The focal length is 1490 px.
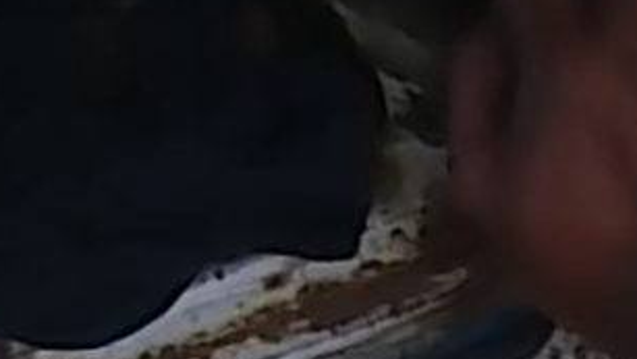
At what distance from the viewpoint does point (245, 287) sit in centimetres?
46.6

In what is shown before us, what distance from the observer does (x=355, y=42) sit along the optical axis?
0.453 meters

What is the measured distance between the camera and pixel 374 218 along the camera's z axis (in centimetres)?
46.4

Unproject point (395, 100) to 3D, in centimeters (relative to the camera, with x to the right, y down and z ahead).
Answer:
(2.4, -2.4, 45.8)

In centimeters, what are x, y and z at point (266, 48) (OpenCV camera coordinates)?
(-1.6, -3.9, 44.8)

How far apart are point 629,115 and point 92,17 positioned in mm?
157

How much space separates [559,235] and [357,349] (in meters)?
0.082

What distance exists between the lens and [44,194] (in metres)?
0.438

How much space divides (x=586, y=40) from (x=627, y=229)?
55 millimetres

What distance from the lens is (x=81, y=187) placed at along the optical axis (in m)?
0.440

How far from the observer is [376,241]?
465 millimetres

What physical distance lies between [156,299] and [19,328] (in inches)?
1.69

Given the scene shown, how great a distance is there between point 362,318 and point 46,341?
0.325 feet

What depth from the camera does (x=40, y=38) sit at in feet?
1.422

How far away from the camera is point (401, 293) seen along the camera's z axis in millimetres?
470

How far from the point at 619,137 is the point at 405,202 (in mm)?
79

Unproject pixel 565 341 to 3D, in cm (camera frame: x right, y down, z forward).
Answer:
(7.9, 5.2, 47.5)

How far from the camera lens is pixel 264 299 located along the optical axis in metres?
0.467
